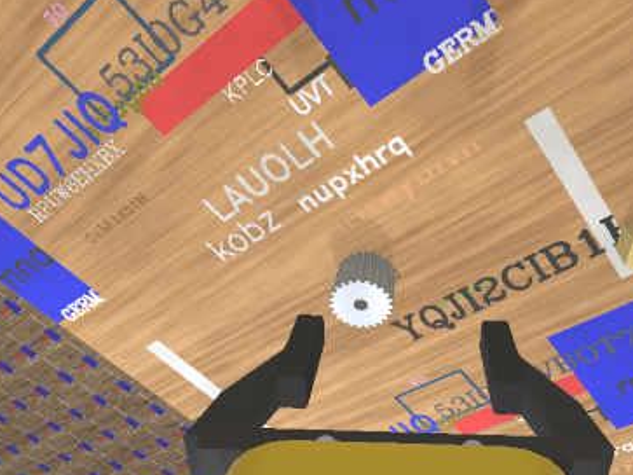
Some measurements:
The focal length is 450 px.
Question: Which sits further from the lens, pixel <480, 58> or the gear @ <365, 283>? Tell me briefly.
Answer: It's the gear @ <365, 283>.

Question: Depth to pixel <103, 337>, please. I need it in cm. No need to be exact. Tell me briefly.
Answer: Somewhere near 32 cm.

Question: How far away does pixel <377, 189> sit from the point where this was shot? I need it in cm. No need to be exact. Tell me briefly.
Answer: Maybe 21 cm.

